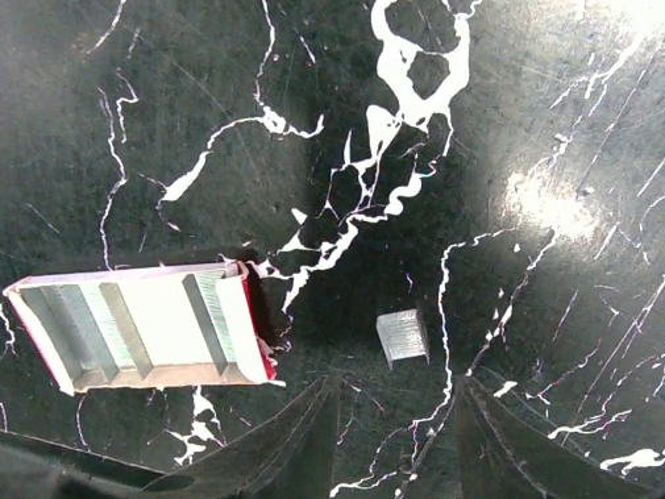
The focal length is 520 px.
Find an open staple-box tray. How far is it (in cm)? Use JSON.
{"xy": [144, 327], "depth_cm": 16.4}
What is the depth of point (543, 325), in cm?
16.1
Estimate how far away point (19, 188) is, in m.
0.143
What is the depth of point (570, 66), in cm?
12.1
